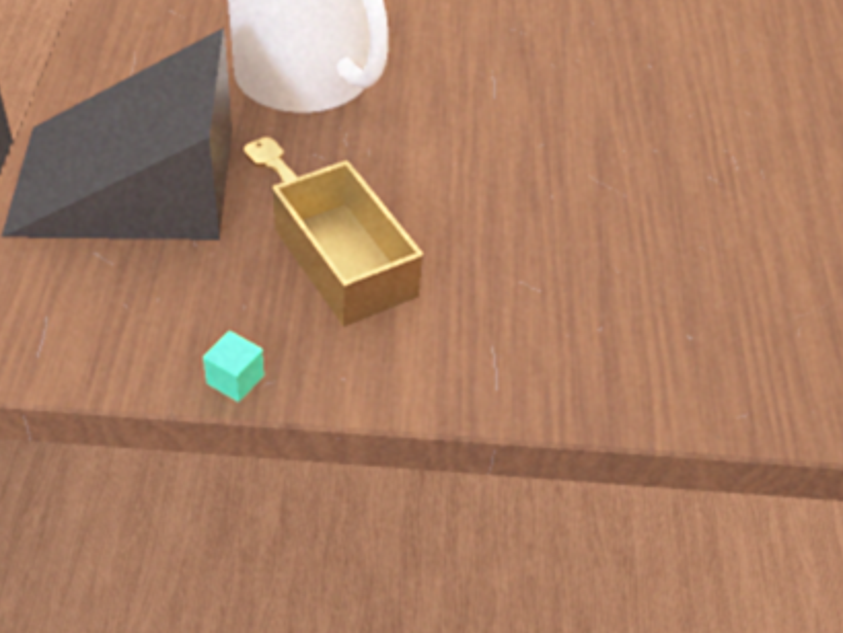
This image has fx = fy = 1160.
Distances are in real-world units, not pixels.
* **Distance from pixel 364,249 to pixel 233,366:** 116mm
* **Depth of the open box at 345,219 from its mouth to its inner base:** 30mm
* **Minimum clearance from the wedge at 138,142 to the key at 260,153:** 9mm
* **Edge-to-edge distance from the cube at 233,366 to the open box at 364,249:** 50mm
